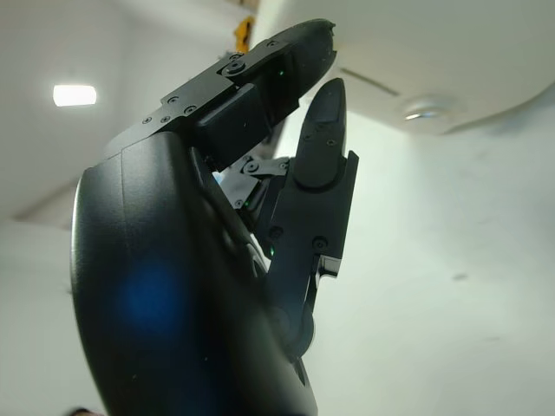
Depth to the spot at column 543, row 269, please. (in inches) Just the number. 5.1
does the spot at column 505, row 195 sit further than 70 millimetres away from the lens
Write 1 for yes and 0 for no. 1
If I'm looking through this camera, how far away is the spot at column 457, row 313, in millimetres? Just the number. 166
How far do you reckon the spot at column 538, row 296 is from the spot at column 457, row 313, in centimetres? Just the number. 4.7
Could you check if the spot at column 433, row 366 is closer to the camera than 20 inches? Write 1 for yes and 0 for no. 1
